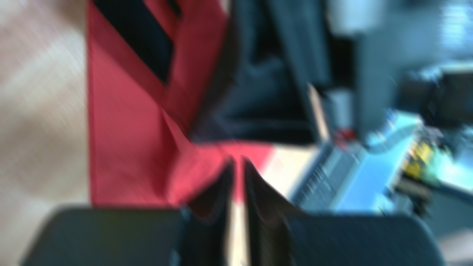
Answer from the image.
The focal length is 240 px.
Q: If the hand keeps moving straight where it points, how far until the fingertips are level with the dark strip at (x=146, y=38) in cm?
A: 3.4 cm
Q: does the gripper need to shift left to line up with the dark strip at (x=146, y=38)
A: yes
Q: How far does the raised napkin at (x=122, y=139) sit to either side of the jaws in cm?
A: left 6.3 cm
